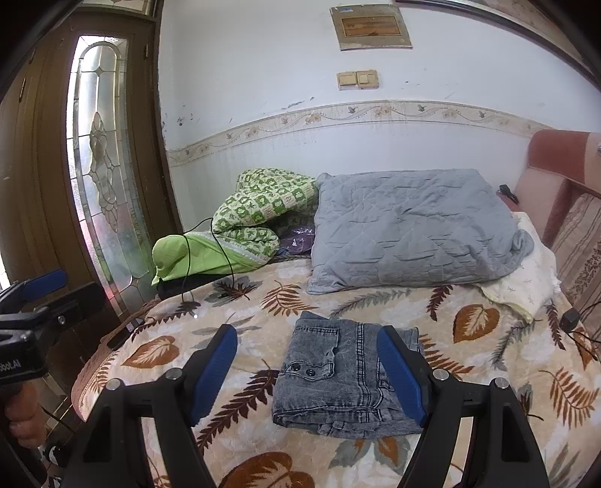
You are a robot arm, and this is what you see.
Input: How much more distant from the viewpoint is point column 166, row 163 than point column 255, row 296?
(1) 0.809m (2) 1.716m (3) 0.381m
Output: 3
Input: How much more distant from the viewpoint is point column 285, row 246 than point column 440, row 359?
(1) 0.259m (2) 0.455m
Output: 2
Input: How much more distant from the viewpoint is point column 254, row 130 than point column 364, row 366?
(1) 0.314m (2) 0.160m (3) 0.618m
Output: 3
Input: 0.5m — is point column 304, row 115 closer than that to the camera?
(1) Yes (2) No
Output: 2
Input: What's the straight distance from point column 304, row 115 over to point column 255, row 296?
(1) 0.429m (2) 0.789m (3) 1.450m
Output: 2
